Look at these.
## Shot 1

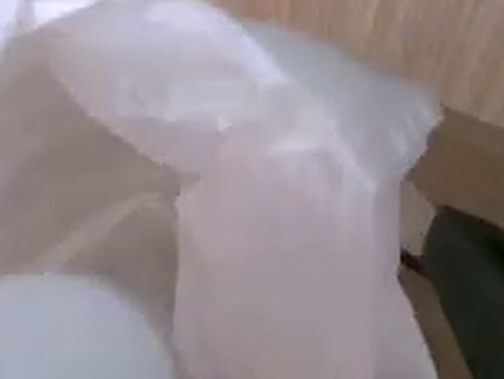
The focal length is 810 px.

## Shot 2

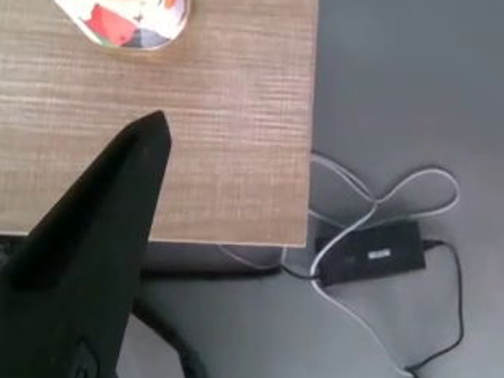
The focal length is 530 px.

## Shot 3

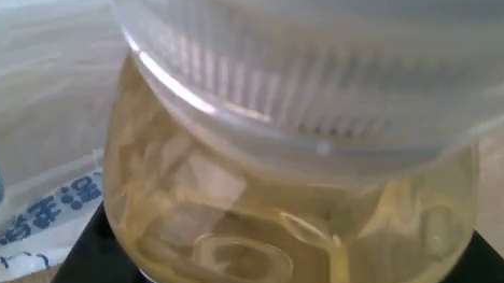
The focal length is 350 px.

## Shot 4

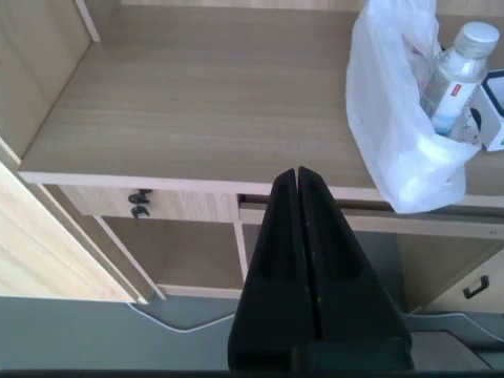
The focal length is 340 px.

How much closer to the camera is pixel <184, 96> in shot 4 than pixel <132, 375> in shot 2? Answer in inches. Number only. 7.0
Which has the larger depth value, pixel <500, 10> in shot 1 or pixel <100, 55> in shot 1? pixel <500, 10> in shot 1
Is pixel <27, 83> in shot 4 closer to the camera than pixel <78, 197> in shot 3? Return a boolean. False
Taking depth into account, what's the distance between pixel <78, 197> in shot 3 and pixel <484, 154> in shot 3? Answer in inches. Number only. 14.7
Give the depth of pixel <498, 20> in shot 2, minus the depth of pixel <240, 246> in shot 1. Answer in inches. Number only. 32.9
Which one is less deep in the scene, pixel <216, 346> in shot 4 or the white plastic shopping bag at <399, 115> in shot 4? white plastic shopping bag at <399, 115> in shot 4
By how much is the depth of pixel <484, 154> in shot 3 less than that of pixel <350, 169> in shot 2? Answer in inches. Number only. 26.4
